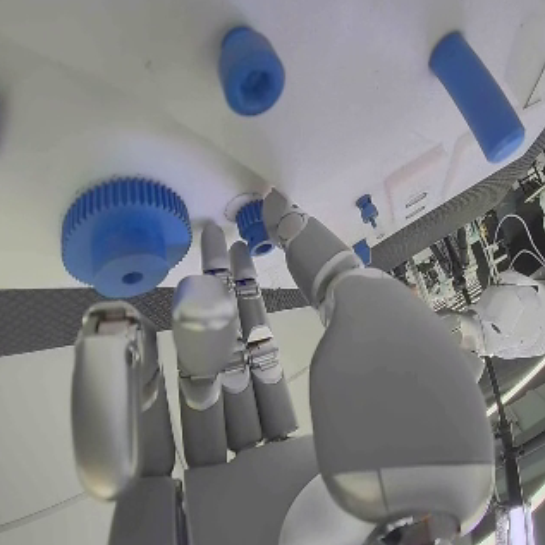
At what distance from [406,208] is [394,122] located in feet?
0.45

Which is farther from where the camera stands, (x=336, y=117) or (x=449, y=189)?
(x=449, y=189)

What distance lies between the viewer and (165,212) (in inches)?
3.59

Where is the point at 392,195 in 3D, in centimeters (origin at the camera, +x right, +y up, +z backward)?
(10.5, 5.7, -18.5)

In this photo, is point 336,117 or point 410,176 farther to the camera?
point 410,176

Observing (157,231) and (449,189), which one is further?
(449,189)

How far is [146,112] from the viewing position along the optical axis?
6.4 centimetres

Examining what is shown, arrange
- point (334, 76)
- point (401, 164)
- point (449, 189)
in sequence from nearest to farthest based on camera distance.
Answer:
point (334, 76), point (401, 164), point (449, 189)

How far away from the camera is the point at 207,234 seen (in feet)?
0.41

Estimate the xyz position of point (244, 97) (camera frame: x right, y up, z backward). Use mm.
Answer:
(-7, 30, -46)

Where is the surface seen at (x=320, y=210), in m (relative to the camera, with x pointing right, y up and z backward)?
(0.035, 0.037, -0.169)

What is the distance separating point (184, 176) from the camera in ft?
0.31

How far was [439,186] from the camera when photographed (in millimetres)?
200

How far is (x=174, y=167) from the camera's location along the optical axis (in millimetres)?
88

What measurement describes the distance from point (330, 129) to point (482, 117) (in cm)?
6.3

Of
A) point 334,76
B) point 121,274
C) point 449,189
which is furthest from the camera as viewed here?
point 449,189

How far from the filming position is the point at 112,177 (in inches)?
3.01

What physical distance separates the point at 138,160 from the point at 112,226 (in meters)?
0.02

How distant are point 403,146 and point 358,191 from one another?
1.76 inches

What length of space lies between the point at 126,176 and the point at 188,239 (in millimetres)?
40

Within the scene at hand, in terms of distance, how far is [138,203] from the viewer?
81 mm

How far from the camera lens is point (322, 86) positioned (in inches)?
2.88

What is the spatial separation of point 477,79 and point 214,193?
0.11 m
